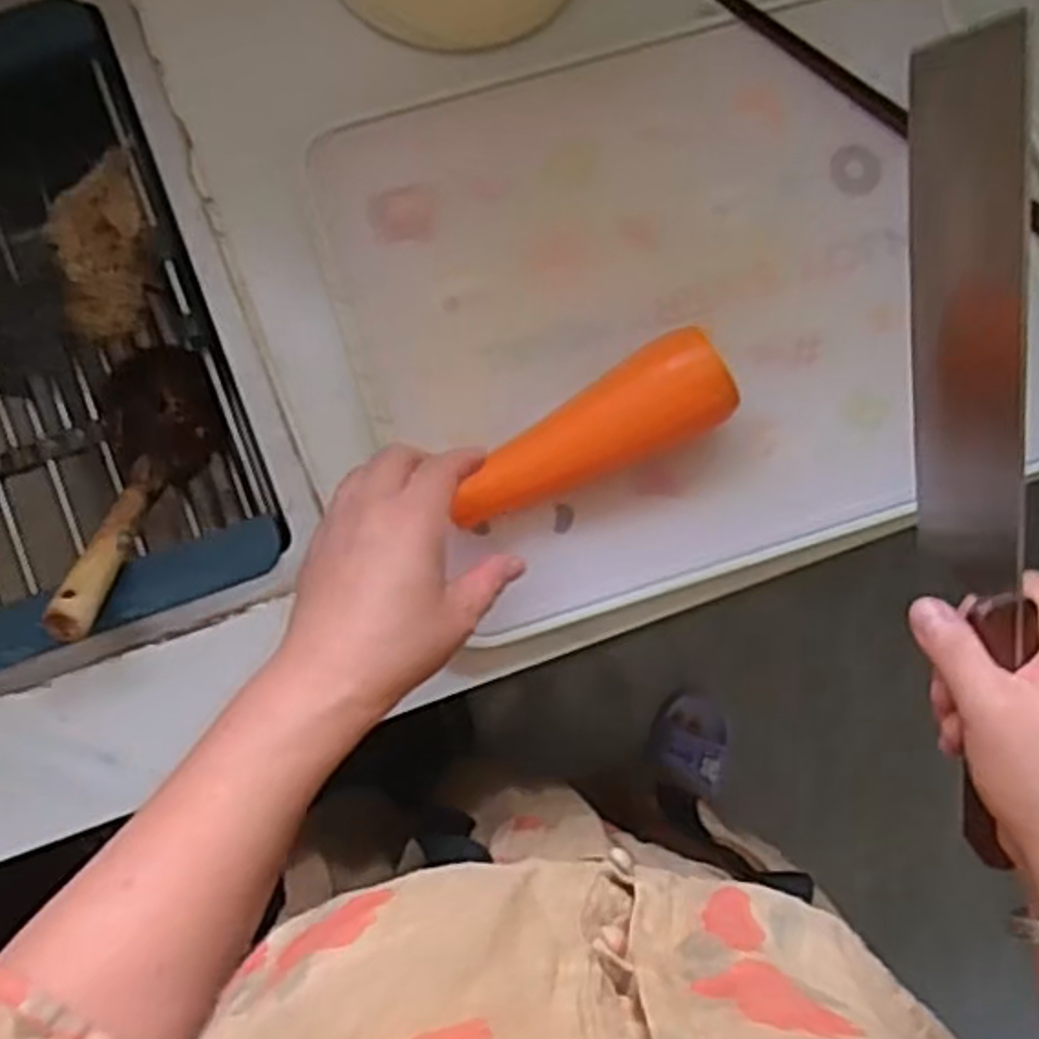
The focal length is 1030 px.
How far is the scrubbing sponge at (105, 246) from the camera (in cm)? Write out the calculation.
Endpoints: (84, 174), (129, 338)
Actual size ≈ 10.3 cm
Size in pixels = sqrt((129 - 84)^2 + (338 - 174)^2) = 170 px
Distance from the camera = focal length * actual size / size in pixels = 1030 * 10.3 / 170 = 62.4 cm
